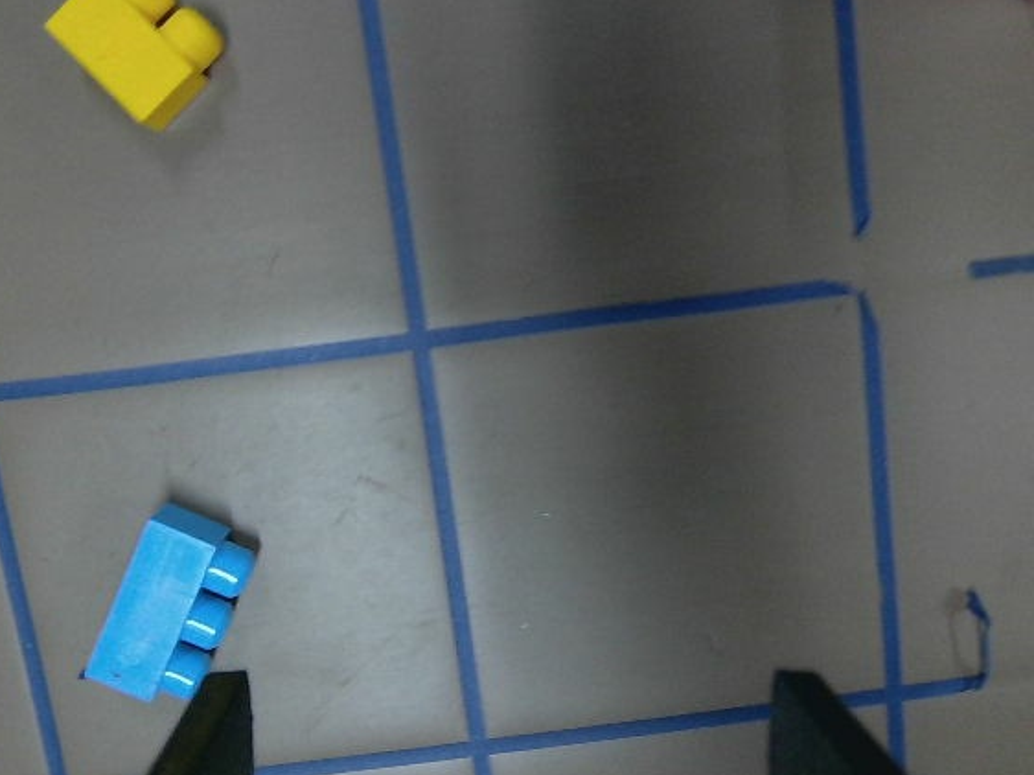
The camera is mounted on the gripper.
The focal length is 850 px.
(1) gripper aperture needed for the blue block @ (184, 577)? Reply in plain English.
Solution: Maybe 5.9 cm.
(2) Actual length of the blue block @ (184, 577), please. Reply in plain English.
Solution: 10.0 cm.
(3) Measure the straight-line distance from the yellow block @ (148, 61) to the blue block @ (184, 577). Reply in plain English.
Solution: About 25.4 cm.
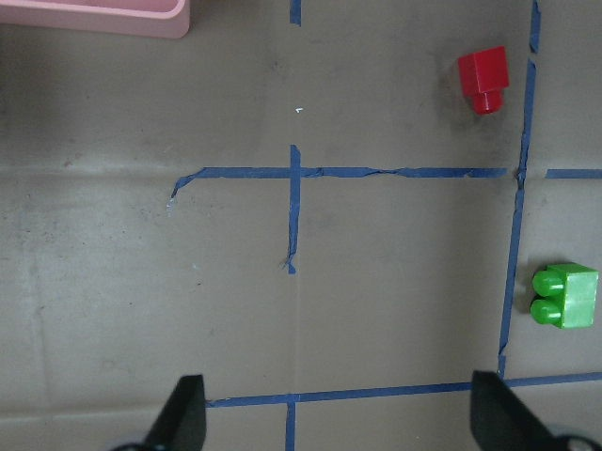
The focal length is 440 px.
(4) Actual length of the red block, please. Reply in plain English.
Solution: 5.6 cm.
